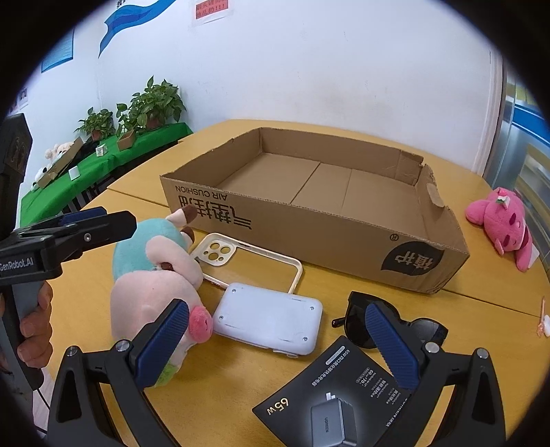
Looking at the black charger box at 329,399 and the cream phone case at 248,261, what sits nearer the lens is the black charger box.
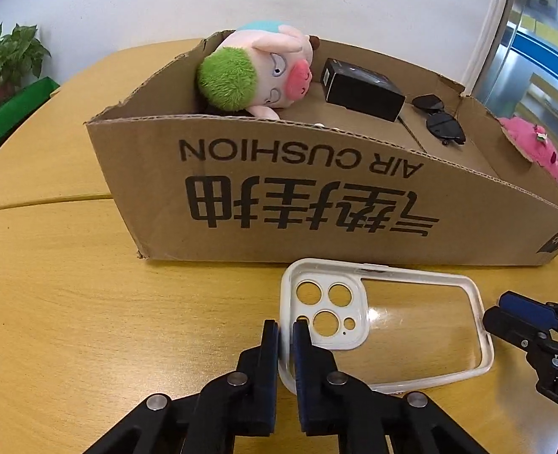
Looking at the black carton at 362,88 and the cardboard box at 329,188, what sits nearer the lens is the cardboard box.
